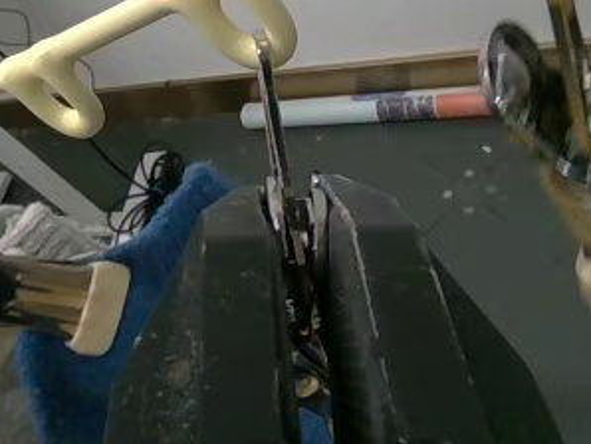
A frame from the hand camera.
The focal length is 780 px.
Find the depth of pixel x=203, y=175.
0.191 meters.
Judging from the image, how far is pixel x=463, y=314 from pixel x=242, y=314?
0.020 meters.
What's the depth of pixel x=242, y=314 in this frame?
0.072 meters.
